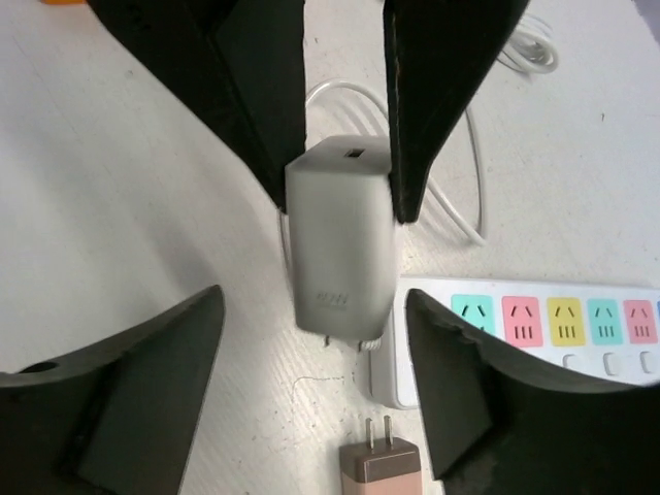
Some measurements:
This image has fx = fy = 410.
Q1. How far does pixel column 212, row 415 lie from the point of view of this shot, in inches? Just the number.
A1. 8.5

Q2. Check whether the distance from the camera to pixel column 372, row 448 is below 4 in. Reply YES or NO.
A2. NO

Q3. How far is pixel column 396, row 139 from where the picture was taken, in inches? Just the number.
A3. 3.8

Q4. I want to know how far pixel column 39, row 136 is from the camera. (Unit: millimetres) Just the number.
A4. 214

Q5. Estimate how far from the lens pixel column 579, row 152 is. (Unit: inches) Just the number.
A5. 15.1

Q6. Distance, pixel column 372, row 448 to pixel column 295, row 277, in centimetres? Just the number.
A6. 15.1

